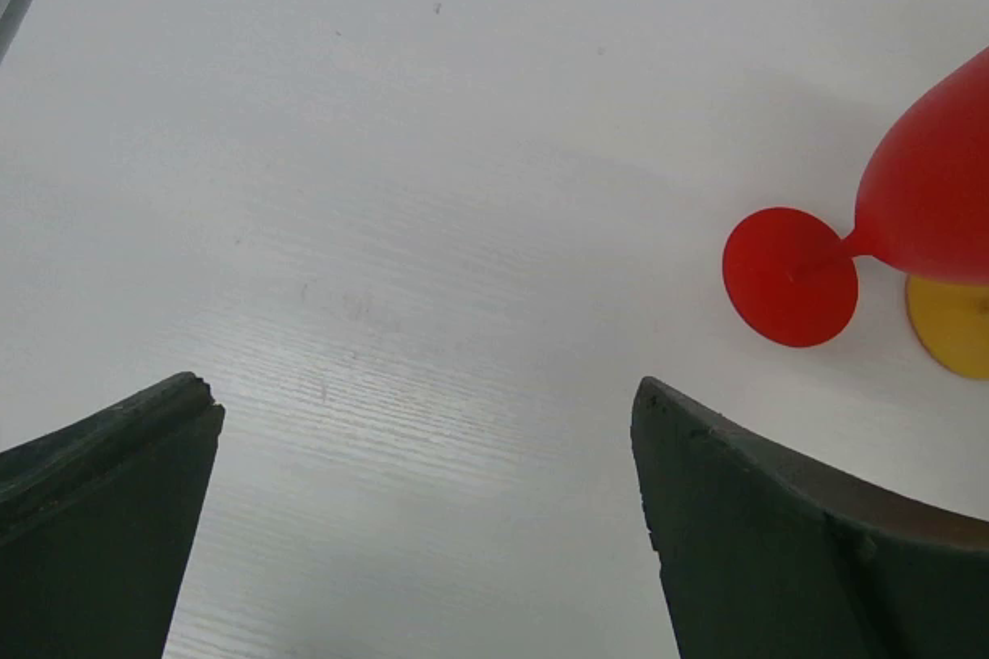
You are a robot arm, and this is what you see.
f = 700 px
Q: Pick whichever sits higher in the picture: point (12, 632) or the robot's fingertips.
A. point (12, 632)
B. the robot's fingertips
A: B. the robot's fingertips
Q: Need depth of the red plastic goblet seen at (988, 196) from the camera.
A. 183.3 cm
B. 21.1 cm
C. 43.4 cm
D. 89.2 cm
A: B. 21.1 cm
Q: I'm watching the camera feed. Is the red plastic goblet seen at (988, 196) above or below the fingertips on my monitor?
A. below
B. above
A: B. above
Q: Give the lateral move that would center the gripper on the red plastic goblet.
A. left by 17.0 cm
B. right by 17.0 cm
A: B. right by 17.0 cm
